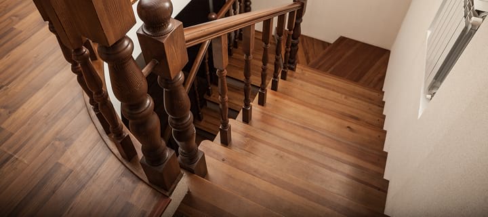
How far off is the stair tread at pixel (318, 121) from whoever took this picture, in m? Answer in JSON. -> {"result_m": 2.601}
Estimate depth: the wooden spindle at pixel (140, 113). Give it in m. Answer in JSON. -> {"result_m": 1.329}
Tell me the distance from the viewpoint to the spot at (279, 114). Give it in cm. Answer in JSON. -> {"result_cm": 259.2}
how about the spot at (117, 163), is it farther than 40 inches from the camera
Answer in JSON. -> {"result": true}
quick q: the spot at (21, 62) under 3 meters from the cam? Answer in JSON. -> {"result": true}
